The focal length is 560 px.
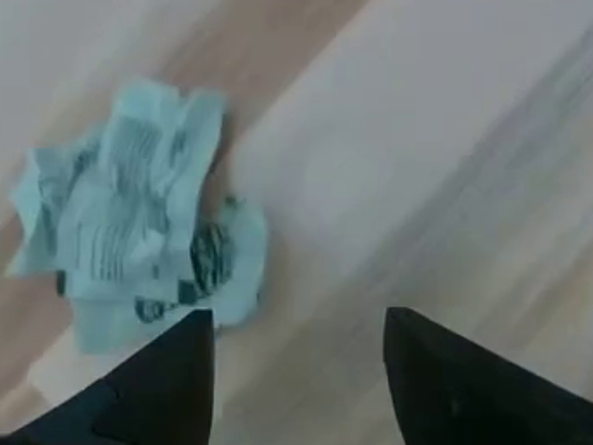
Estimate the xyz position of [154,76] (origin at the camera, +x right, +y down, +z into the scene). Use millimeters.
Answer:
(-39, -40, 150)

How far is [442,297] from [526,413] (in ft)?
0.239

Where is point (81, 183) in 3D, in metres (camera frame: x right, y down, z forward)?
(-0.056, -0.010, 0.143)

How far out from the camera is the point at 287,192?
14.4 centimetres

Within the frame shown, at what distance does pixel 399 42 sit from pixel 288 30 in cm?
2.9

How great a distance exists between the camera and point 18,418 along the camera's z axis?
0.469 feet

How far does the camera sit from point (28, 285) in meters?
0.147

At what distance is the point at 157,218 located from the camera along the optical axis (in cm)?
13.7

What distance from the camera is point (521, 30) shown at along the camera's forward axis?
14.5 cm

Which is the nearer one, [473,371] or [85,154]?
[473,371]

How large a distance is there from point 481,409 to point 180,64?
0.117 metres

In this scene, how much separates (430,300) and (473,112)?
48 millimetres

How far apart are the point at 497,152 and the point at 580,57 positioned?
31mm

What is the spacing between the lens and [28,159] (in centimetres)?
15.0

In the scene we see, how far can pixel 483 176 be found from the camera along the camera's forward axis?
0.141m

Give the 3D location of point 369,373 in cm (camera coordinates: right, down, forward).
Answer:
(1.8, 3.7, 13.8)

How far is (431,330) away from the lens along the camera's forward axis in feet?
0.315

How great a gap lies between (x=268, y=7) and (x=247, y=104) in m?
0.027

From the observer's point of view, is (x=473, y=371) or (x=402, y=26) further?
(x=402, y=26)

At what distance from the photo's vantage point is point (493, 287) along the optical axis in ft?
0.454

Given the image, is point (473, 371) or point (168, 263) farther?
point (168, 263)
